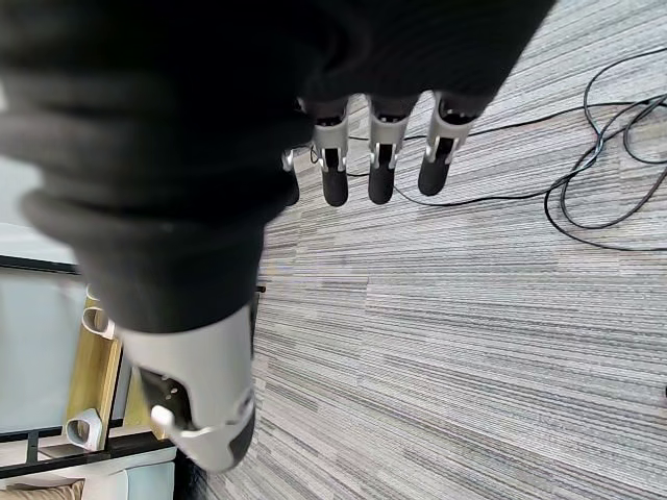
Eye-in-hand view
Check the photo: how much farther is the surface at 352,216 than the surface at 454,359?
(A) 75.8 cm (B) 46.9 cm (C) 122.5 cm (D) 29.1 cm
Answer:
D
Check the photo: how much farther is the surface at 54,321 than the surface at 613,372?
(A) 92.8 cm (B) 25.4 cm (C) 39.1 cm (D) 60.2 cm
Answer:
D
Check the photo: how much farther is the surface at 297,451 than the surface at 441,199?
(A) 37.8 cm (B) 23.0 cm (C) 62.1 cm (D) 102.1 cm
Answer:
B
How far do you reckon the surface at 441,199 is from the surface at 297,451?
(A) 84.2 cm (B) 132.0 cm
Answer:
A
